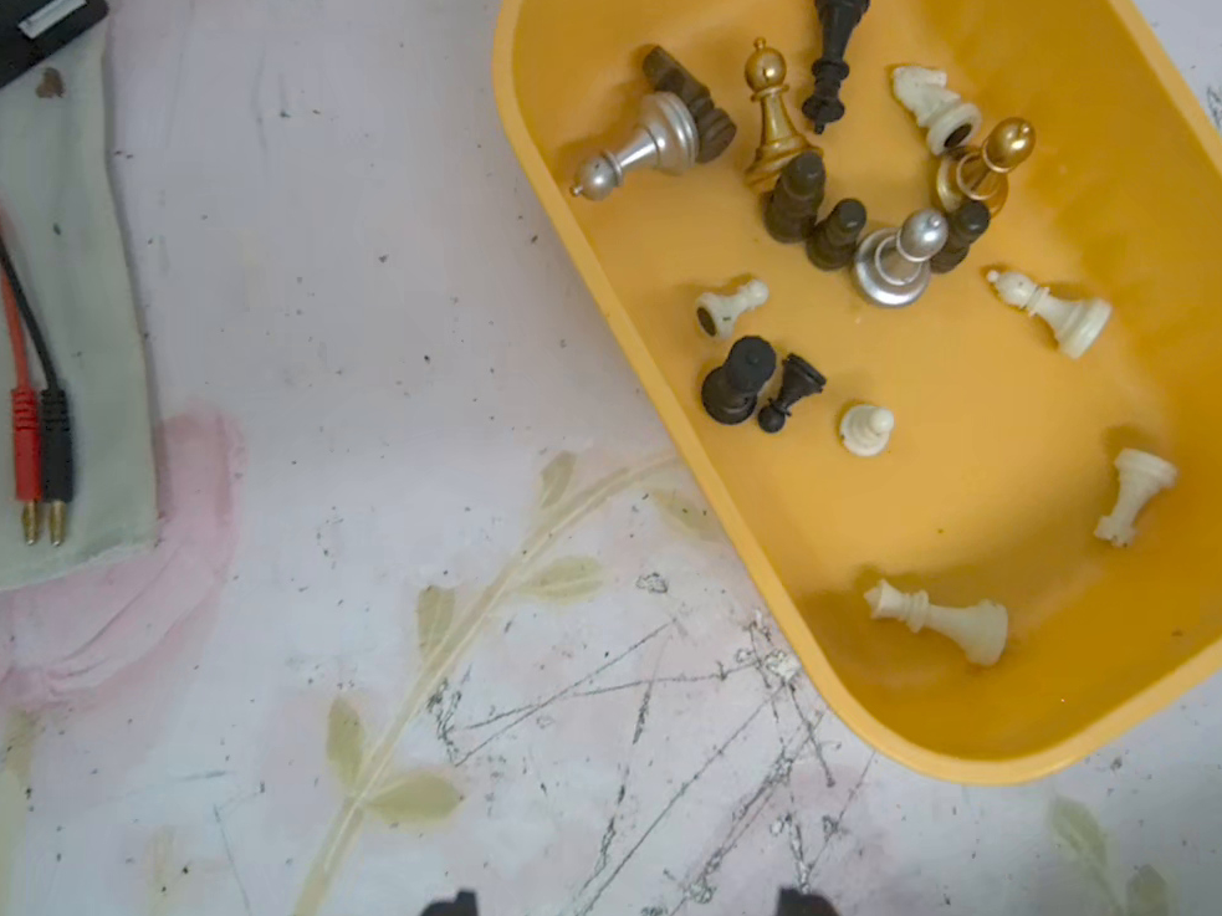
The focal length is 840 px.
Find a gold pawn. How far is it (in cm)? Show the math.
Location: (970, 177)
Edge pixels: (962, 203), (1005, 118)
Size in the image = √((1005 − 962)² + (203 − 118)²) = 95 px
Actual size ≈ 2.8 cm
Depth = focal length × actual size ÷ size in the image = 840 × 2.8 ÷ 95 = 24.8 cm
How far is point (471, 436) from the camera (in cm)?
27.5
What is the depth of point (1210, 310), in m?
0.238
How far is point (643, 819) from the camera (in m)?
0.263
